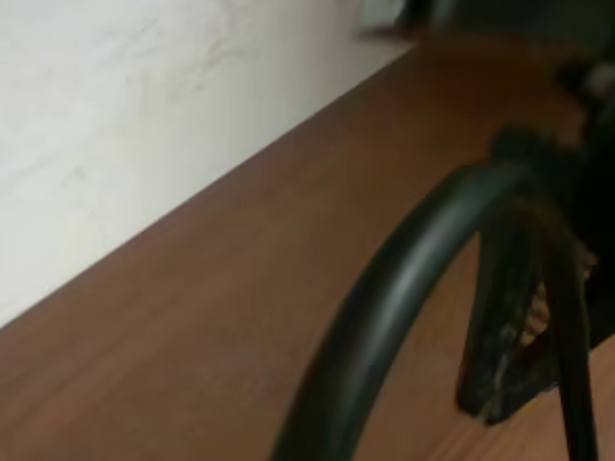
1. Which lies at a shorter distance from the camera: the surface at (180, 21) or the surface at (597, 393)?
surface at (597, 393)
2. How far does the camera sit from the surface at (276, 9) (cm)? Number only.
79.0
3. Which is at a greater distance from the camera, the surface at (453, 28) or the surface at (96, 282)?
surface at (96, 282)
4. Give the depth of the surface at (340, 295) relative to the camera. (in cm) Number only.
60.7
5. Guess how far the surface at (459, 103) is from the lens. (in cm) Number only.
89.9
